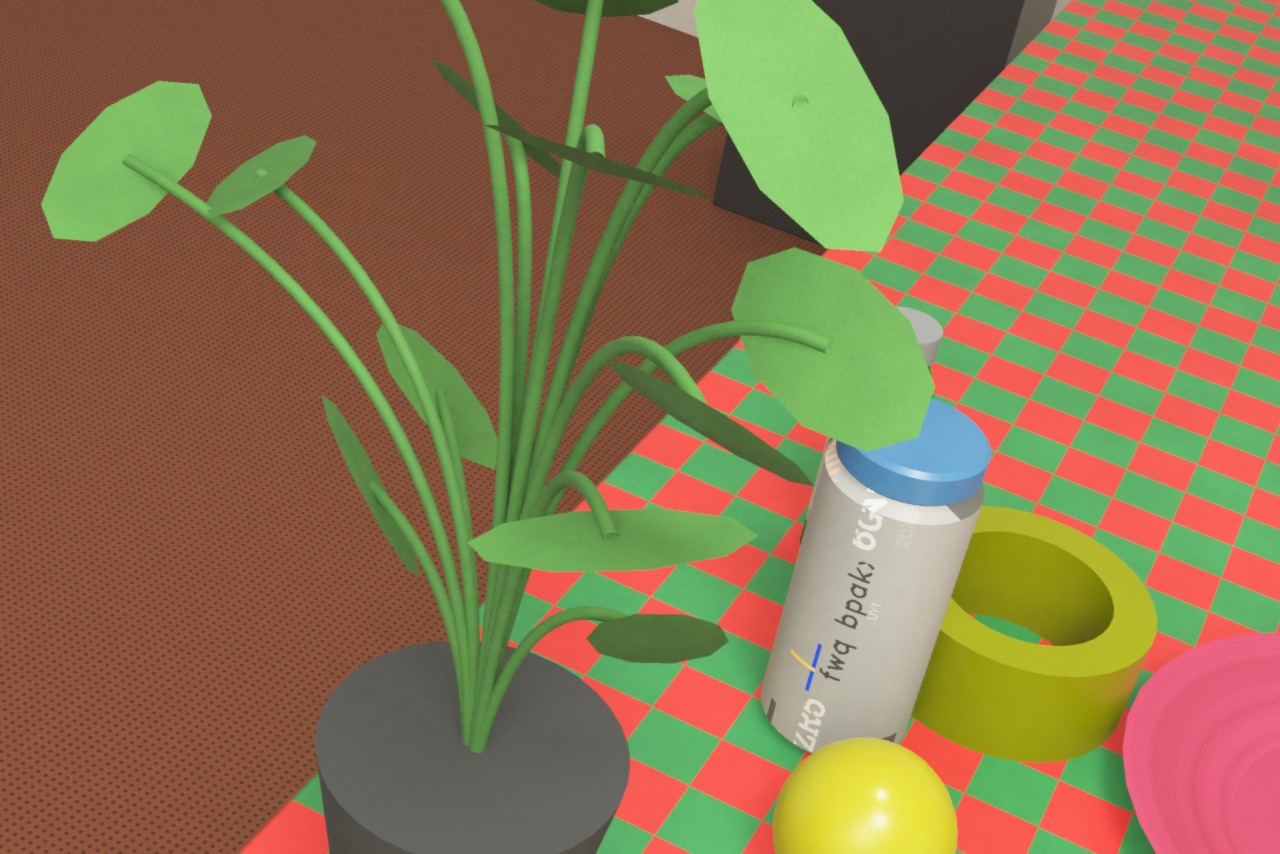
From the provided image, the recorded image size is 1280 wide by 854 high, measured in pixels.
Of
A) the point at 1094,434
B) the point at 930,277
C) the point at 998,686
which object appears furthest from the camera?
the point at 930,277

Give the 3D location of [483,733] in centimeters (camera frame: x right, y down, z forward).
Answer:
(-4.9, 9.7, 58.4)

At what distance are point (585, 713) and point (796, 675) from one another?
0.466ft

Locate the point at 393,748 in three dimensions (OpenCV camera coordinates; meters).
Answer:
(-0.078, 0.102, 0.586)

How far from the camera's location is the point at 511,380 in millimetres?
510

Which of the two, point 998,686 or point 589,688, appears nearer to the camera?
point 589,688

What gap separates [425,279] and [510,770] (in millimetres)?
1950

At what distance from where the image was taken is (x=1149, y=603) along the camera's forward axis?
2.599ft

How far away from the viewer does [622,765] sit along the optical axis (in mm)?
596

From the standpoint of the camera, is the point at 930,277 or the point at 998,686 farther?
the point at 930,277

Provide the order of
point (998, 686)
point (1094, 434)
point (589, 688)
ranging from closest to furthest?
point (589, 688) < point (998, 686) < point (1094, 434)

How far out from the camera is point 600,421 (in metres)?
0.505

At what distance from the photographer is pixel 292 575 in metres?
1.946

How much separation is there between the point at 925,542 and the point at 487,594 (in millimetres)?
196

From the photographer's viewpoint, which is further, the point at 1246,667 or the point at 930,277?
the point at 930,277

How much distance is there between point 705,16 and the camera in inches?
14.84

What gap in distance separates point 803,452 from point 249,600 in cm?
109.7

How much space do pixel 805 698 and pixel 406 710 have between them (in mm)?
193

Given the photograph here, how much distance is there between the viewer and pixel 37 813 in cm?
162.4

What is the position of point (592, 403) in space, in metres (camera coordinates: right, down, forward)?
(-0.059, -0.029, 2.313)

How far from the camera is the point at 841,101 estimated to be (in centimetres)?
38.7

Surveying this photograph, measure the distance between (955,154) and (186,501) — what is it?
1068mm

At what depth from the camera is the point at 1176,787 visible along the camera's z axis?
0.750 m
